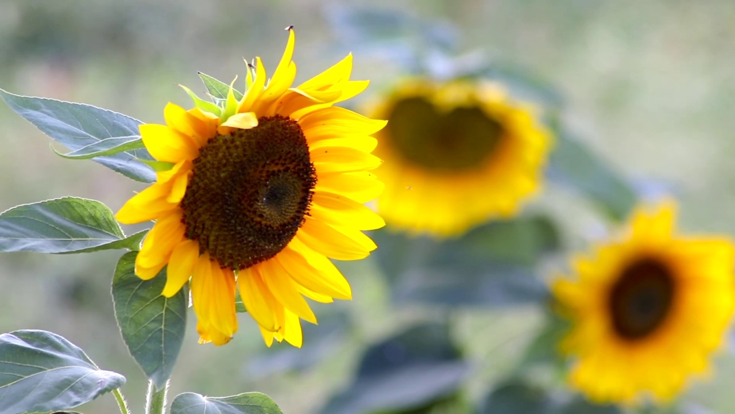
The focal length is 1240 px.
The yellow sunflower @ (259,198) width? around 148 millimeters
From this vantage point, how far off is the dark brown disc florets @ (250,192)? around 608 millimeters
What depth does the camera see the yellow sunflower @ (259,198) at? around 612 millimeters
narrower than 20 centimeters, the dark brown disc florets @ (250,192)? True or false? true
